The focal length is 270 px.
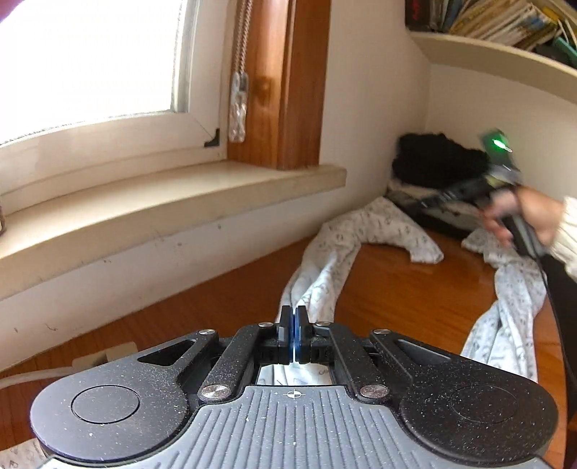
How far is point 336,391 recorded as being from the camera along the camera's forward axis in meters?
0.061

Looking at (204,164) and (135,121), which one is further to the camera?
(204,164)

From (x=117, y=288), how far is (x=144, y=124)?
7.56 inches

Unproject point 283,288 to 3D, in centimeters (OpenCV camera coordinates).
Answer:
(-1.5, 4.7, 30.1)

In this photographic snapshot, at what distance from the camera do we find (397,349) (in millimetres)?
81

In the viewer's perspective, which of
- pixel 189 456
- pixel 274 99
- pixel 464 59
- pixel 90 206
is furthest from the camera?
pixel 464 59

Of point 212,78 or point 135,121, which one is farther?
point 212,78

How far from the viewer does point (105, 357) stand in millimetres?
174

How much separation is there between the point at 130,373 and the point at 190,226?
6.64 inches

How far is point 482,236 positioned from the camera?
441 millimetres

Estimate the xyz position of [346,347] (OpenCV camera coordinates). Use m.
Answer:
(0.016, 0.033, 0.084)

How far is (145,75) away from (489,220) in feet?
1.622

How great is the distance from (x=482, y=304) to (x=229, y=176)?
34.7 centimetres

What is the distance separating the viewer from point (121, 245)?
171 mm

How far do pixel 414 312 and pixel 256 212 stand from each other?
8.50 inches

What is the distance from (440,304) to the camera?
0.949 feet

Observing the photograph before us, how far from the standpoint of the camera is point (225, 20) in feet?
0.891

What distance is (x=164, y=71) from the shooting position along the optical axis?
0.273 meters

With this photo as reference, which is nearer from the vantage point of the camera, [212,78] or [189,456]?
[189,456]

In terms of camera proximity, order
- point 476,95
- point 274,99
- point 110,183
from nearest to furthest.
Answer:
point 110,183 < point 274,99 < point 476,95

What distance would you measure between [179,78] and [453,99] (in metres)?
0.774

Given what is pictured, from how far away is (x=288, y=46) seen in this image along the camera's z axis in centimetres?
25.6

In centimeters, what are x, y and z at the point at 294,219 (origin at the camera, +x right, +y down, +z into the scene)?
(-0.2, -3.7, 37.7)
